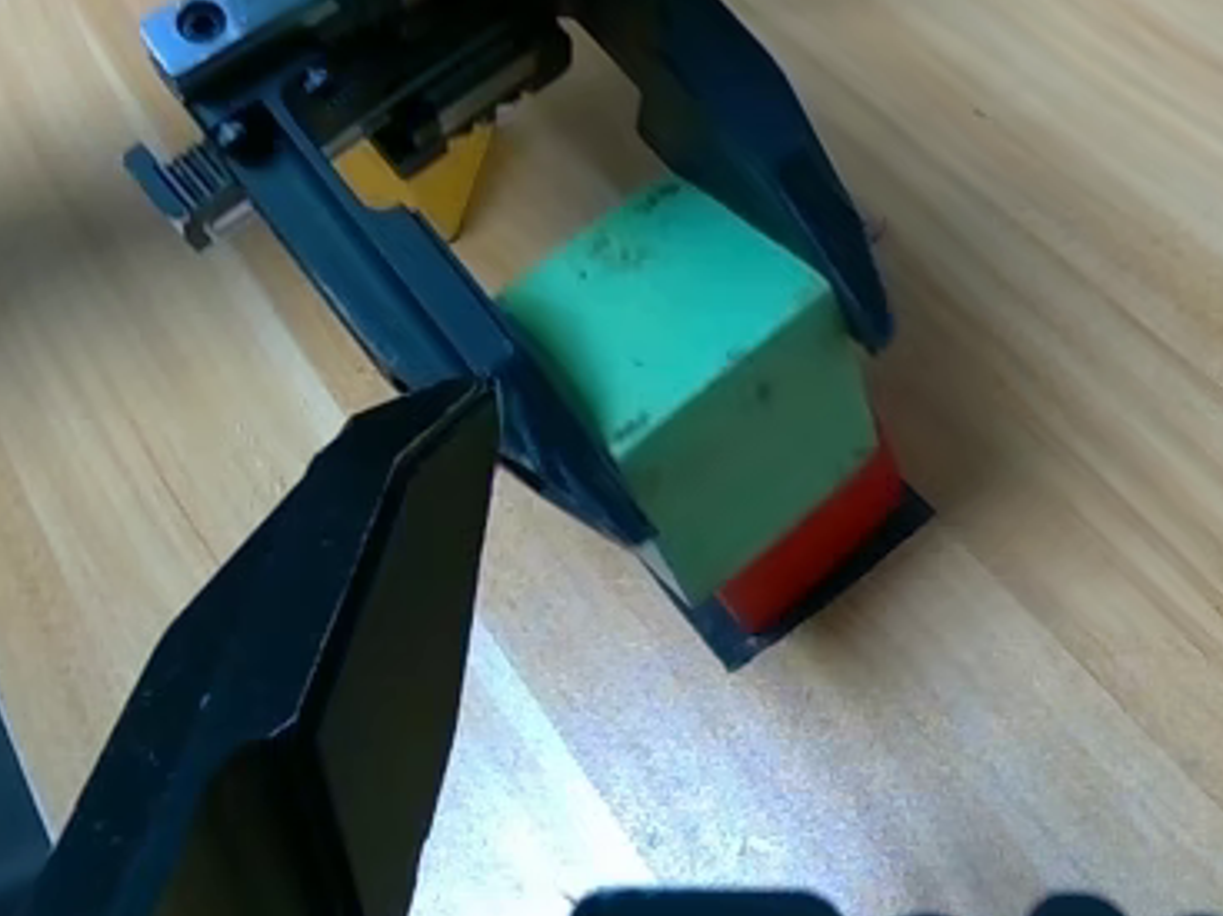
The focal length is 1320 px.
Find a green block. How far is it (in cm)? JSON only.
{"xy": [694, 341], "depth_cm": 18.8}
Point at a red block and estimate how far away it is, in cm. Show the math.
Position in the image: (828, 534)
Opposite edges: (736, 618), (899, 470)
Size in pixels = √((899 − 736)² + (618 − 470)²) = 220 px
Physical size ≈ 4.0 cm
Depth = focal length × physical size ÷ size in pixels = 1320 × 4.0 ÷ 220 = 24.0 cm
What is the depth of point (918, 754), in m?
0.23
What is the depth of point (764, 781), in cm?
23.2
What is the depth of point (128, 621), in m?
0.27
